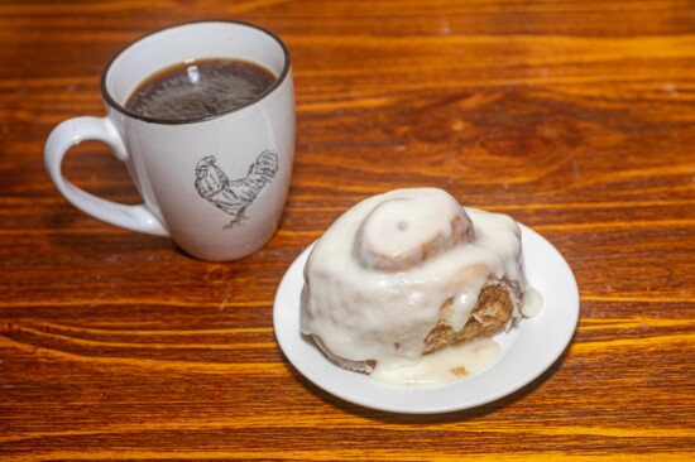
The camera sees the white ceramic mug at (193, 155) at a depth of 658 millimeters.
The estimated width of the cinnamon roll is 105 millimeters.
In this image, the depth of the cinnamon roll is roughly 588 millimeters.
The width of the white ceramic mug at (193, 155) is 119 millimeters.
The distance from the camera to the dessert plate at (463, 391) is 582 millimeters.
